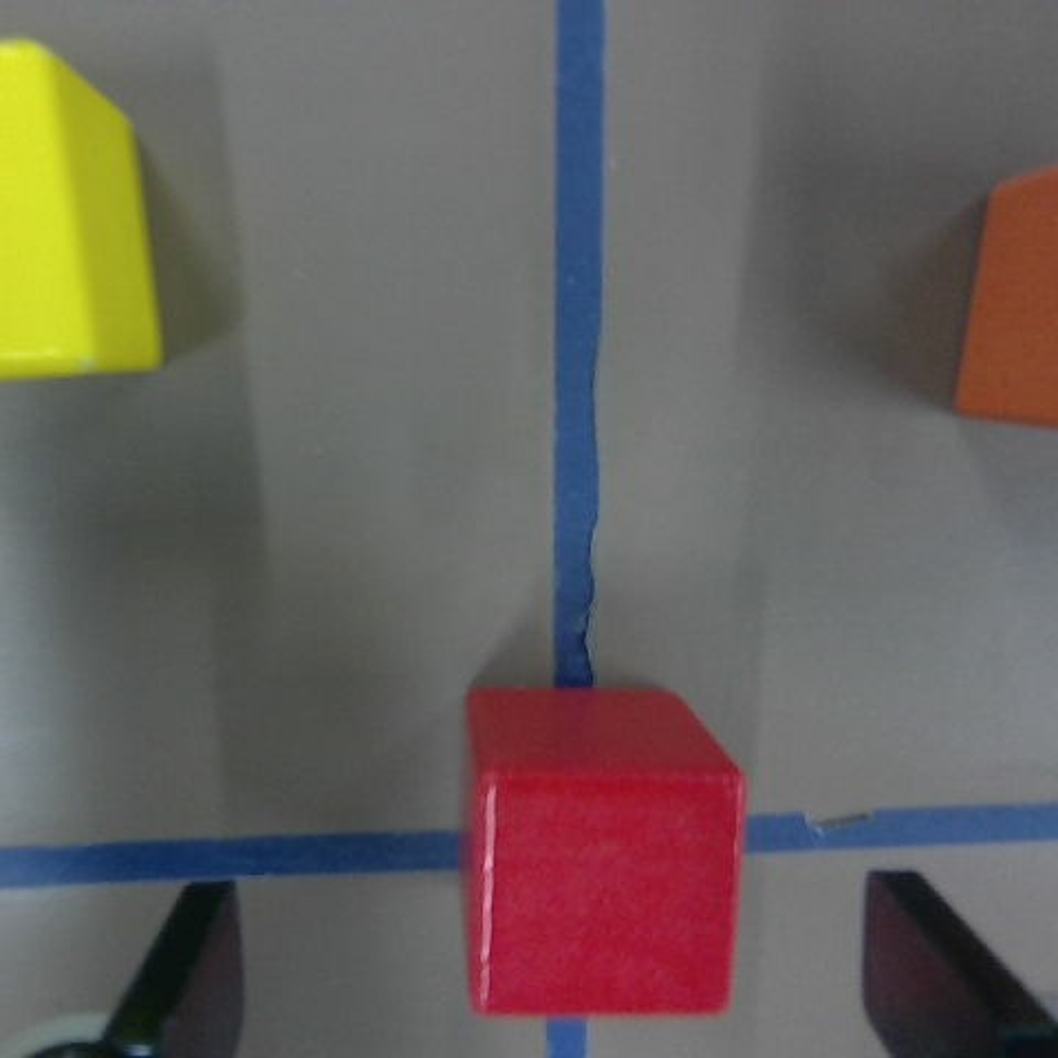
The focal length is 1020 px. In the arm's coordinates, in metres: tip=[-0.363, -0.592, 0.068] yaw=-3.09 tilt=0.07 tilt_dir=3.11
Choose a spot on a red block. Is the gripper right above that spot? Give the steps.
Red block: at (607, 799)
Spot straight below the gripper: (526, 839)
Error right in the picture ≈ 0.014 m
Error up in the picture ≈ 0.006 m
Picture right, in the arm's axes = (cos(yaw), sin(yaw)) = (cos(-3.09), sin(-3.09)) = (-0.999, -0.052)
Picture up, in the arm's axes = (-sin(yaw), cos(yaw)) = (0.052, -0.999)
Move = error right · picture right + error up · picture up = 0.014 · (-0.999, -0.052) + 0.006 · (0.052, -0.999) = (-0.014, -0.007) m
New position = tip + move = (-0.363, -0.592) + (-0.014, -0.007) = (-0.377, -0.599) m
Distance to move = √((-0.014)² + (-0.007)²) = 0.016 m
Lined up (within 0.02 m)? 0.016 < 0.02, so yes
